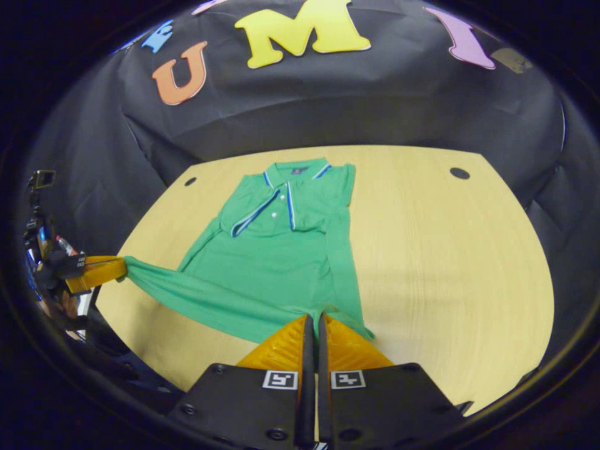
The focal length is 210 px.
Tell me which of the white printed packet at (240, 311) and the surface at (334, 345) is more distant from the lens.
not in frame
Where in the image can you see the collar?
(294, 170)
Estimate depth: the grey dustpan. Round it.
not visible
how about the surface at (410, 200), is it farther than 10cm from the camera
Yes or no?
yes
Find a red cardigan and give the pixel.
not in the image
